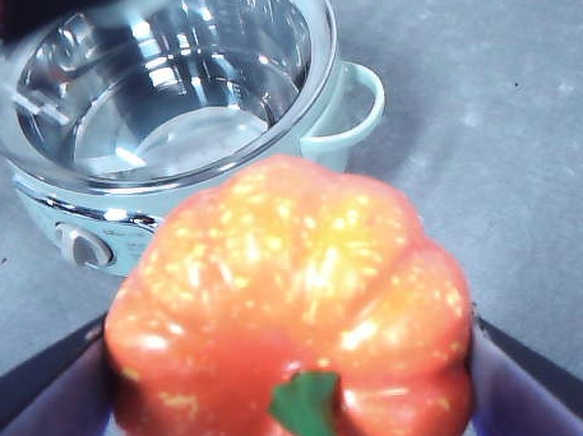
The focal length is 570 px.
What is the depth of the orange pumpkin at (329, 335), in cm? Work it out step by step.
Actual size: about 6.5 cm
Opposite edges: (105, 335), (468, 335)
Size in pixels = 468 - 105 = 363 px
Distance from the camera = focal length * actual size / size in pixels = 570 * 6.5 / 363 = 10.2 cm
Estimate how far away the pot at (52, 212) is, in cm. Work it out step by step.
Actual size: about 22.9 cm
Opposite edges: (9, 161), (328, 0)
Size in pixels = sqrt((328 - 9)^2 + (161 - 0)^2) = 357 px
Distance from the camera = focal length * actual size / size in pixels = 570 * 22.9 / 357 = 36.6 cm
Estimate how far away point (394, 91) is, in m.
0.53
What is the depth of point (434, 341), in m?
0.10
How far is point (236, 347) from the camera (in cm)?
9.8
